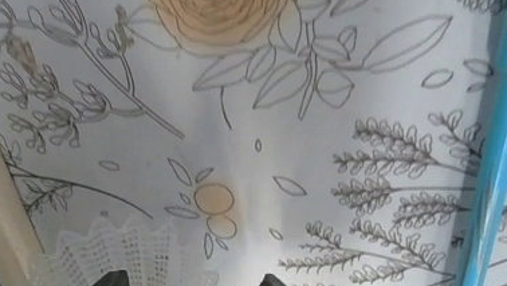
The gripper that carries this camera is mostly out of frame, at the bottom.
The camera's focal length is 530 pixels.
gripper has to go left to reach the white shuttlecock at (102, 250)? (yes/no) Yes
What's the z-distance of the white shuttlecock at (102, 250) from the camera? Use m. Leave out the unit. 0.188
